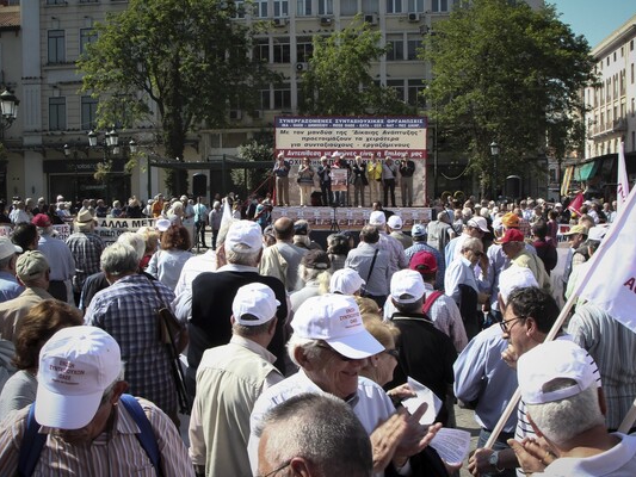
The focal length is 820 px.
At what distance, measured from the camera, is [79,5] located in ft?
185

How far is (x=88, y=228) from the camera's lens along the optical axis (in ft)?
32.8

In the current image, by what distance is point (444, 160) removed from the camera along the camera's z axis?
58.9 metres

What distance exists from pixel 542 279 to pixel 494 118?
43486 millimetres

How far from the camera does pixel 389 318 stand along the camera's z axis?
5384 mm

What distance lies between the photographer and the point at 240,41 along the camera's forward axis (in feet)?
160

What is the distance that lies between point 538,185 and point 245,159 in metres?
24.1

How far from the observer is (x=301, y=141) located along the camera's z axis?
26918 millimetres

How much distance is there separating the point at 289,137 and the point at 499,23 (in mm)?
28449

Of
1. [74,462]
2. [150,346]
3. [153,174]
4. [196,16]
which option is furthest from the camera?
[153,174]

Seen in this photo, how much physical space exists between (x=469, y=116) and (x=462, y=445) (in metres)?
50.7

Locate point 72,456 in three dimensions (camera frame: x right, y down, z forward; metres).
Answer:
(-0.86, 0.76, 2.89)

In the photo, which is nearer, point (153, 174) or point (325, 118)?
point (325, 118)

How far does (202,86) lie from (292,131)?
22.0 m

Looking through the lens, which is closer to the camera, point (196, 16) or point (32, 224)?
point (32, 224)

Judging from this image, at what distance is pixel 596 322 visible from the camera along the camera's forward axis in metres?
4.75

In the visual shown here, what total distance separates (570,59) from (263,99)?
863 inches

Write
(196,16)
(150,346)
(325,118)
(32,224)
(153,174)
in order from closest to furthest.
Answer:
(150,346)
(32,224)
(325,118)
(196,16)
(153,174)

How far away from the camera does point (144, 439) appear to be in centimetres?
301

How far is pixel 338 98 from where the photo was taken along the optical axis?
2070 inches

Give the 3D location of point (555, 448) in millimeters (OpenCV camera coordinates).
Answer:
(794, 705, 2746)

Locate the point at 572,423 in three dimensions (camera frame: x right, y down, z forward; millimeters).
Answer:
(837, 611, 2702)

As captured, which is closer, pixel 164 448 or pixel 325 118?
pixel 164 448
